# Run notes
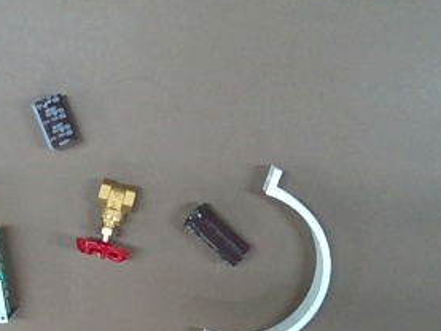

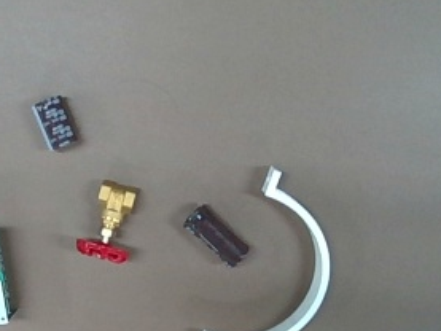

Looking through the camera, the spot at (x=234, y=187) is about 61 centimetres away.
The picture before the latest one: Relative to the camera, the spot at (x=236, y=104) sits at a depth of 60 centimetres.
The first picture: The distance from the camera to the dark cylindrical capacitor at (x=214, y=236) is 59 centimetres.
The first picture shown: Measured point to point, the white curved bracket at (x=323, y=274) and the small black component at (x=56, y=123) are 29 centimetres apart.
